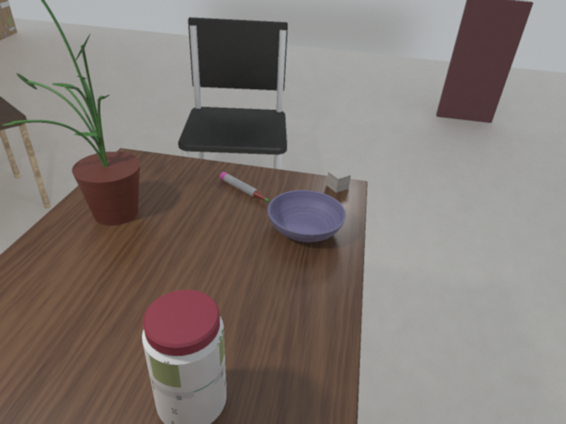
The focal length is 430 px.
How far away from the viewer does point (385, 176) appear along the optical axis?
2514mm

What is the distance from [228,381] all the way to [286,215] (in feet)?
1.024

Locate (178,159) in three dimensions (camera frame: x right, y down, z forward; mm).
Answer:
(-211, -106, 871)

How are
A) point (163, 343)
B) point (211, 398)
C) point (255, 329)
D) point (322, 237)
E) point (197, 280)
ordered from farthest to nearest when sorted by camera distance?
point (322, 237)
point (197, 280)
point (255, 329)
point (211, 398)
point (163, 343)

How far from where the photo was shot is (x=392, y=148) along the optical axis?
2821 mm

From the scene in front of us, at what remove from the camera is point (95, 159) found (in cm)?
67.4

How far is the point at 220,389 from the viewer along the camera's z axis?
411mm

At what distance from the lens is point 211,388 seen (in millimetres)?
393

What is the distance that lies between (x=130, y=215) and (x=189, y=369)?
387 millimetres

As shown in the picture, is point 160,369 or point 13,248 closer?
point 160,369

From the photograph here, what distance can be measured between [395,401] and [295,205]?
920mm

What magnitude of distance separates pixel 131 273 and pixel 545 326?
1621 mm

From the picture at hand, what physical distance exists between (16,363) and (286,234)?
36.8 cm

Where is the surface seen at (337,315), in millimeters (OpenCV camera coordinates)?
(69, 133, 552)

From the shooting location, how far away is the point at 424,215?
7.224 feet

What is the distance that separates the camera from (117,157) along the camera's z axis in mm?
683

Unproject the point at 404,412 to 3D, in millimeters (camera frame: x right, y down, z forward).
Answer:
(369, 611, 1314)

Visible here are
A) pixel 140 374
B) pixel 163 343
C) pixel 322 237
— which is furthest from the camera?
pixel 322 237

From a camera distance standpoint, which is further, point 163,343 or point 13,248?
point 13,248

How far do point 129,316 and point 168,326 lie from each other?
0.197 metres

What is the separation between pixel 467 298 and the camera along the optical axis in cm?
172.7

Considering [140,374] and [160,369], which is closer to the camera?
[160,369]

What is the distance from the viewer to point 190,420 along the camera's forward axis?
1.328ft
